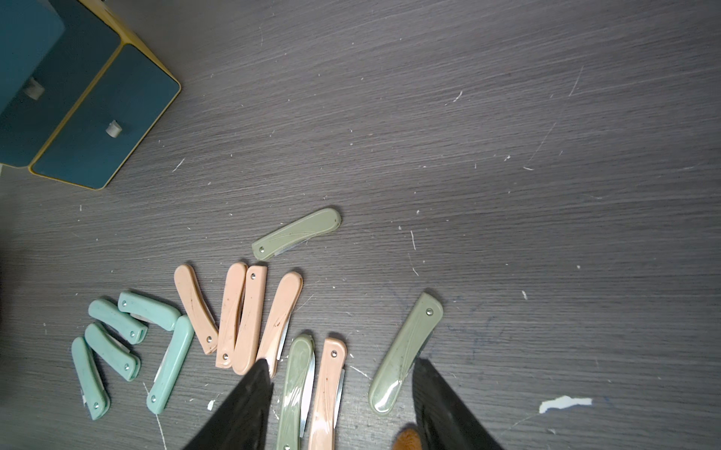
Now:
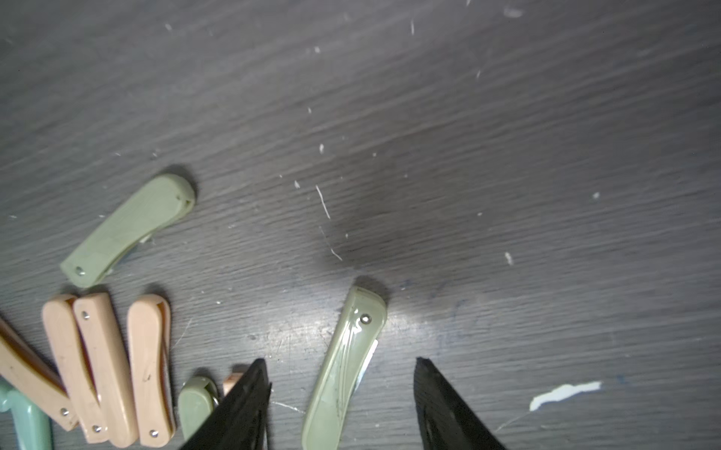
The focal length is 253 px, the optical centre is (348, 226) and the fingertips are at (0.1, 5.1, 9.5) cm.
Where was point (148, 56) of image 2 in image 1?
[336, 153]
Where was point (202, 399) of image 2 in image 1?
[307, 348]
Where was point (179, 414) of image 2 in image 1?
[285, 357]
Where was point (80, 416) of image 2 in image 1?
[219, 344]
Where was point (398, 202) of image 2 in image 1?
[458, 248]
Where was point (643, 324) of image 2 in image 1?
[618, 359]
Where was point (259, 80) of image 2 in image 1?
[391, 174]
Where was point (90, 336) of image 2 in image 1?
[250, 290]
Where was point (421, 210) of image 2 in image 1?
[471, 255]
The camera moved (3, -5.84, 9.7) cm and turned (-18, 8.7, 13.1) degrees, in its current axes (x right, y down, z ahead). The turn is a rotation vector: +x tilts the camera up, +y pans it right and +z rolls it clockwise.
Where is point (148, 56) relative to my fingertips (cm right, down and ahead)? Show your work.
Match in image 1: (336, 153)
Lens distortion: small
With the camera's turn undone = (336, 153) rotated by (18, -8.7, -13.1) degrees = (262, 63)
Disparity in x = 262 − 148 = 114 px
Pixels from centre = 262 − 348 = -86 px
Depth = (focal length × move right − pixels from centre × move ahead) ÷ disparity = (253 × 3 − (-86) × 9.7) ÷ 114 = (759 − (-834.2)) ÷ 114 = 1593.2 ÷ 114 = 14.0 cm
Right of the camera ≈ -11.1 cm
Down from the camera ≈ -8.9 cm
Offset = (right, down, depth) − fingertips = (-11.1, -8.9, 14.0) − (0.1, 5.1, 9.5) = (-11.2, -14.0, 4.5) cm
Is that point where the fingertips would close? no
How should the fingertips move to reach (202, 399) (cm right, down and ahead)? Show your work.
Match in image 1: (307, 348)
Lens distortion: small
With the camera's turn undone = (307, 348) rotated by (18, -8.7, -13.1) degrees = (291, 273)
Disparity in y = 273 − 399 = -126 px
Pixels from centre = 273 − 226 = 47 px
Depth = (focal length × move down − pixels from centre × move ahead) ÷ disparity = (253 × (-5.84) − 47 × 9.7) ÷ (-126) = (-1477.52 − 455.9) ÷ (-126) = -1933.42 ÷ (-126) = 15.3 cm
Right of the camera ≈ -8.8 cm
Down from the camera ≈ 9.8 cm
Offset = (right, down, depth) − fingertips = (-8.8, 9.8, 15.3) − (0.1, 5.1, 9.5) = (-8.9, 4.7, 5.8) cm
Is that point where the fingertips would close? no
